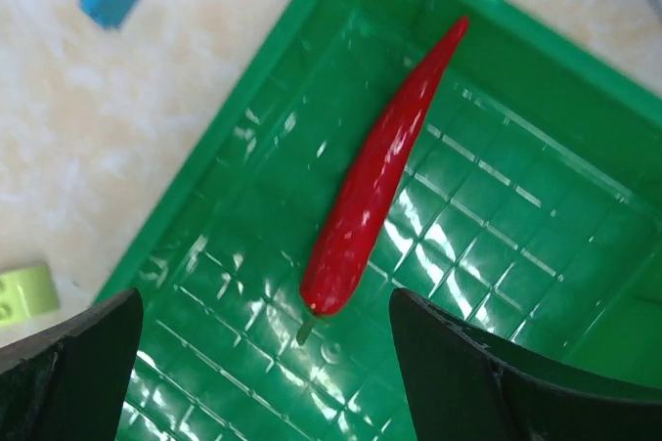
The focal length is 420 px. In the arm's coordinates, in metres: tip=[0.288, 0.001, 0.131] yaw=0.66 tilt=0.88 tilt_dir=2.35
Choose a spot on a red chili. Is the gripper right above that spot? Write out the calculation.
Red chili: at (347, 240)
Spot straight below the gripper: (295, 272)
Error right in the picture ~ 0.030 m
Error up in the picture ~ 0.020 m
Picture right, in the arm's axes = (cos(yaw), sin(yaw)) = (cos(0.66), sin(0.66)) = (0.790, 0.613)
Picture up, in the arm's axes = (-sin(yaw), cos(yaw)) = (-0.613, 0.790)
Move = error right * picture right + error up * picture up = 0.030 * (0.790, 0.613) + 0.020 * (-0.613, 0.790) = (0.011, 0.034) m
New position = tip + move = (0.288, 0.001) + (0.011, 0.034) = (0.299, 0.035) m
Distance to move = sqrt(0.011**2 + 0.034**2) = 0.036 m
Lined up (within 0.02 m)? 0.036 >= 0.02, so no
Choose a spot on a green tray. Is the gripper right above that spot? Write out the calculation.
Green tray: at (537, 232)
Spot straight below the gripper: (295, 272)
Error right in the picture ~ 0.140 m
Error up in the picture ~ 0.024 m
Picture right, in the arm's axes = (cos(yaw), sin(yaw)) = (cos(0.66), sin(0.66)) = (0.790, 0.613)
Picture up, in the arm's axes = (-sin(yaw), cos(yaw)) = (-0.613, 0.790)
Move = error right * picture right + error up * picture up = 0.140 * (0.790, 0.613) + 0.024 * (-0.613, 0.790) = (0.096, 0.105) m
New position = tip + move = (0.288, 0.001) + (0.096, 0.105) = (0.384, 0.106) m
Distance to move = sqrt(0.096**2 + 0.105**2) = 0.142 m
Lined up (within 0.02 m)? 0.142 >= 0.02, so no
